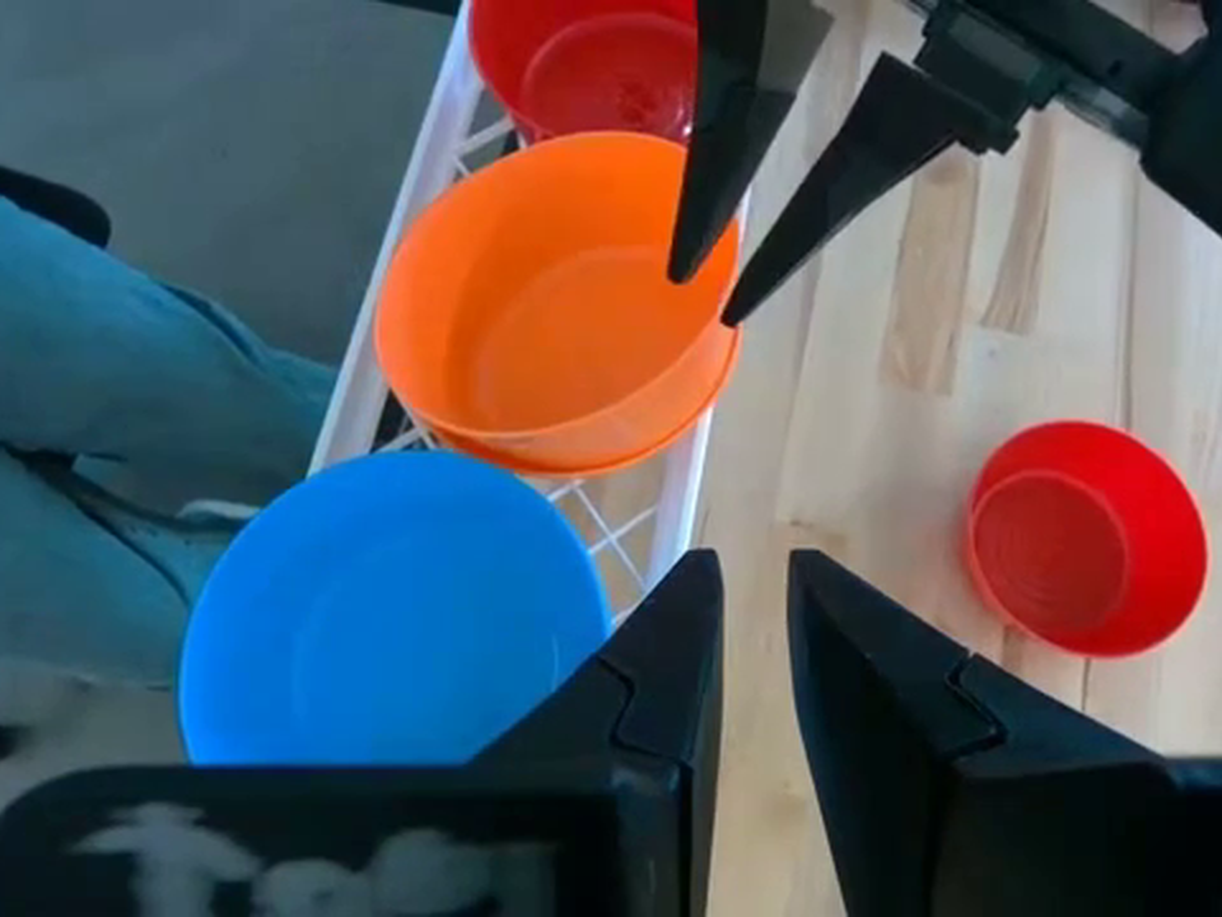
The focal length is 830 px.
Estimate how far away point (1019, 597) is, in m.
0.438
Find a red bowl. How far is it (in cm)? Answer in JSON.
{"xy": [1085, 536], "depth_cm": 45.0}
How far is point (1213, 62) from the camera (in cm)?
13.9
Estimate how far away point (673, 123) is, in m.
0.355
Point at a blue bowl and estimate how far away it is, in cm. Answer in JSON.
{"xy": [400, 612], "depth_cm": 27.1}
